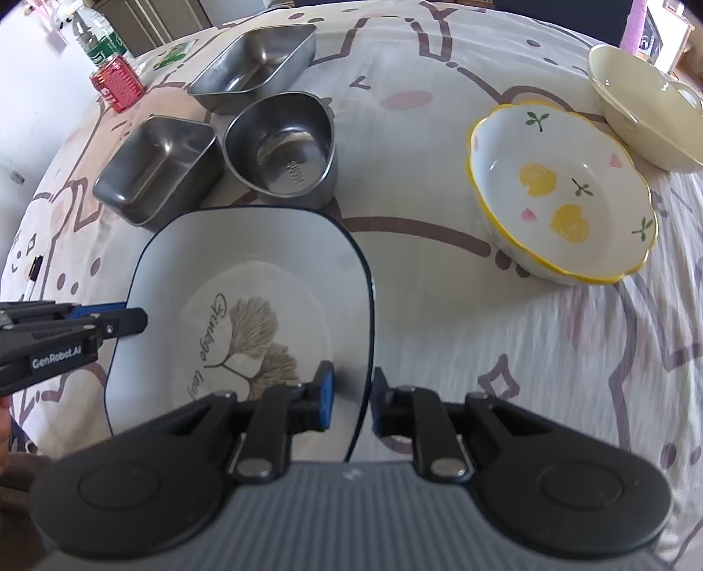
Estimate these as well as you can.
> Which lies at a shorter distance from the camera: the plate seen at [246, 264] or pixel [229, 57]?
The plate seen at [246, 264] is the nearer one.
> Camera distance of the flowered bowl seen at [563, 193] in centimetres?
Estimated at 20.3 centimetres.
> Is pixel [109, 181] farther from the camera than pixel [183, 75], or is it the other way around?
It would be pixel [183, 75].
